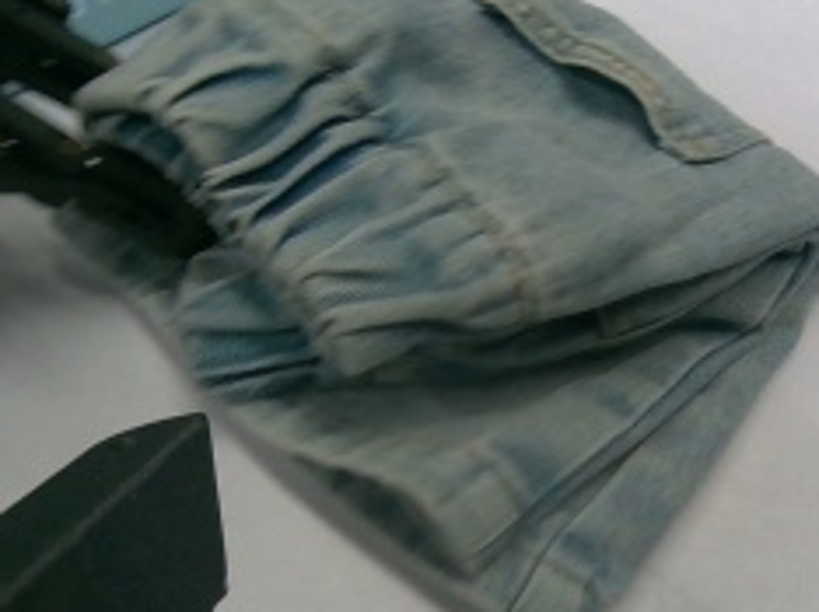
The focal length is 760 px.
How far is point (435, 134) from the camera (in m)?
0.191
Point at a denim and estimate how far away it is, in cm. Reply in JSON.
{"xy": [484, 316], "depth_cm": 17.2}
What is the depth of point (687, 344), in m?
0.207
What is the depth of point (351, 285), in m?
0.173
